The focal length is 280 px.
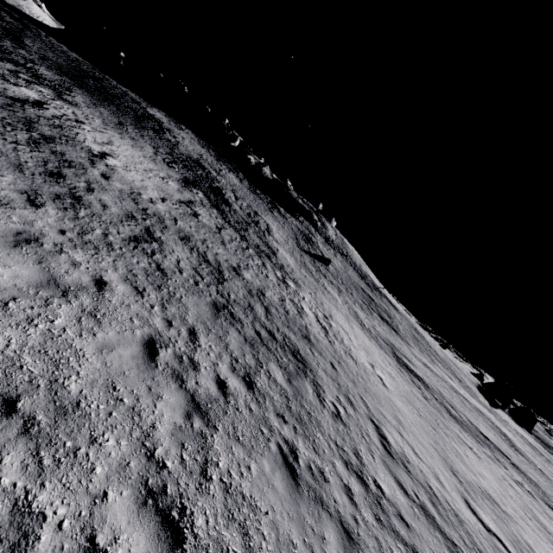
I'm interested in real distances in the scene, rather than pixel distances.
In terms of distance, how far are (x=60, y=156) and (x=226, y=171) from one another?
116 feet

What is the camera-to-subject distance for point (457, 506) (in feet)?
33.4

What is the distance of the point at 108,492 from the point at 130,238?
8.80 metres

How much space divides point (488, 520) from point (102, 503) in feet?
48.2

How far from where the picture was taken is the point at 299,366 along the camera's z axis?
11.1 m

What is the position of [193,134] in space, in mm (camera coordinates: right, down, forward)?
(-15530, -26474, 51500)

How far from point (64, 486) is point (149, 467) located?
43.9 inches

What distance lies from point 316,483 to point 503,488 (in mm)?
17436

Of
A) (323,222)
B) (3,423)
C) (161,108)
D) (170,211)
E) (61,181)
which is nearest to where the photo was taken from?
(3,423)

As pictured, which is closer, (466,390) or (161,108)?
(466,390)

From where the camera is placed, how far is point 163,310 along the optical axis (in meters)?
8.09

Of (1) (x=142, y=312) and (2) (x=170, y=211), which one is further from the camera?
(2) (x=170, y=211)

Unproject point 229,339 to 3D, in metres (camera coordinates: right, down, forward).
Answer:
(-1.57, 2.09, 9.21)

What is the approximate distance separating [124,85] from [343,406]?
198ft

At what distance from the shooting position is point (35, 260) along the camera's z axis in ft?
20.8

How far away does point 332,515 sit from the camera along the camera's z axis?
5.87 meters

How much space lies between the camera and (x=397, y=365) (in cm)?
2538

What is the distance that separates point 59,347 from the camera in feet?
16.1

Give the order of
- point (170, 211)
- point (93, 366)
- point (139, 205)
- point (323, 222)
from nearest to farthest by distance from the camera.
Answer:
point (93, 366) → point (139, 205) → point (170, 211) → point (323, 222)

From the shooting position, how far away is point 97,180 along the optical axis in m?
13.4

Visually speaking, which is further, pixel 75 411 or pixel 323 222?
pixel 323 222

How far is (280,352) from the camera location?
10.9 m

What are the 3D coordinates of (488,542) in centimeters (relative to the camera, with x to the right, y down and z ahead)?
(729, 913, 950)
